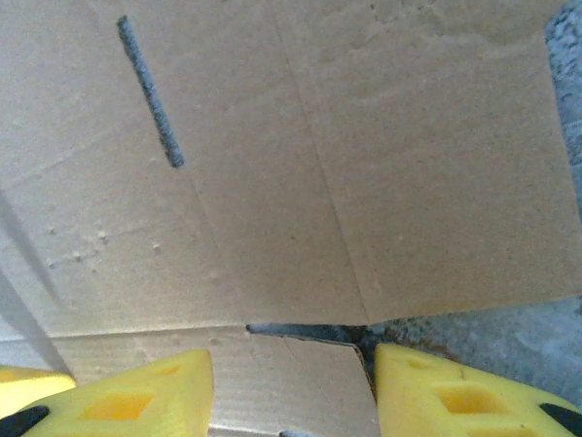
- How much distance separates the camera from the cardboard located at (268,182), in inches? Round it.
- 4 inches
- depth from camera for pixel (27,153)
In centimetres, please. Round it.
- 14 centimetres
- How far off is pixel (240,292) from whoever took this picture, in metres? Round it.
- 0.11 metres
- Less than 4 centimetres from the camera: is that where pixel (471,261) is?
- no
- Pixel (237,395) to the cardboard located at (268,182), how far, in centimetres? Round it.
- 8 centimetres
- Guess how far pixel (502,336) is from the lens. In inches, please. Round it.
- 3 inches
